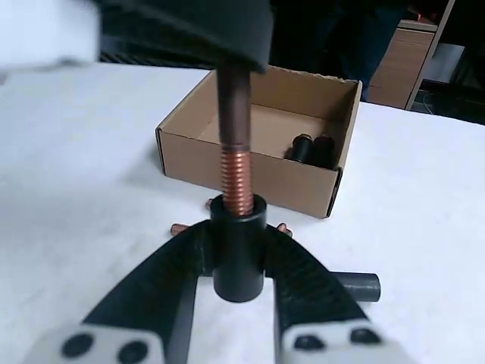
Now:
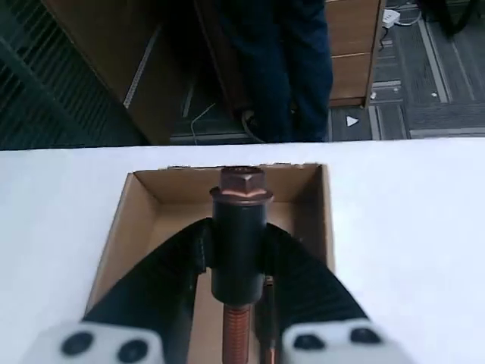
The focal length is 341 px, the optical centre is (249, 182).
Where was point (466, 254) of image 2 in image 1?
[444, 170]
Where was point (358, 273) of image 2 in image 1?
[366, 162]
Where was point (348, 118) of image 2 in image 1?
hidden
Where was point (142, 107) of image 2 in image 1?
hidden
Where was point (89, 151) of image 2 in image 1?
[185, 69]
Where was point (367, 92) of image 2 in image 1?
hidden
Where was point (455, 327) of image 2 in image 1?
[427, 198]
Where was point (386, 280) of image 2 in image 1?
[385, 169]
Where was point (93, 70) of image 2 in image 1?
hidden
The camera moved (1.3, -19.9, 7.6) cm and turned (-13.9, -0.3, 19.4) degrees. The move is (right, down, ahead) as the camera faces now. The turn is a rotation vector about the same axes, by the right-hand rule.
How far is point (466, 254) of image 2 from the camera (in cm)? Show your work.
Match in image 1: (444, 170)
Lens distortion: small
Without the rotation = (444, 170) rotated by (13.9, 0.3, -19.4) degrees = (428, 16)
Parallax in y = 16 - 254 = -238 px
Pixels from centre = 16 - 182 = -166 px
Depth = (focal length * move down - pixels from centre * move ahead) / parallax = (341 * (-19.9) - (-166) * 7.6) / (-238) = (-6785.9 - (-1261.6)) / (-238) = -5524.3 / (-238) = 23.2 cm
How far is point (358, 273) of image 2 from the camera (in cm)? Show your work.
Match in image 1: (366, 162)
Lens distortion: small
Without the rotation = (366, 162) rotated by (13.9, 0.3, -19.4) degrees = (346, 36)
Parallax in y = 36 - 273 = -237 px
Pixels from centre = 36 - 182 = -146 px
Depth = (focal length * move down - pixels from centre * move ahead) / parallax = (341 * (-19.9) - (-146) * 7.6) / (-237) = (-6785.9 - (-1109.6)) / (-237) = -5676.3 / (-237) = 24.0 cm
